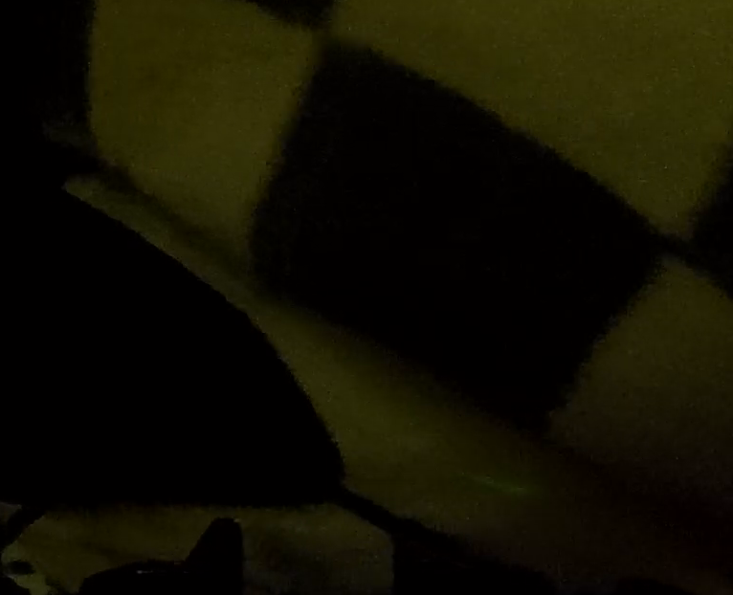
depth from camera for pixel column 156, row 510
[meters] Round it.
Close to 0.22 m.
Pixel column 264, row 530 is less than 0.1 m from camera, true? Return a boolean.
False
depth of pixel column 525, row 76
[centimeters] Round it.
Close to 9 cm.
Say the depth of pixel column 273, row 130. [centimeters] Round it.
The depth is 12 cm.
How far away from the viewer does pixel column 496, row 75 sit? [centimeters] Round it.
About 10 cm.
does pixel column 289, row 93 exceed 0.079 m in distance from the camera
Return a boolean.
True
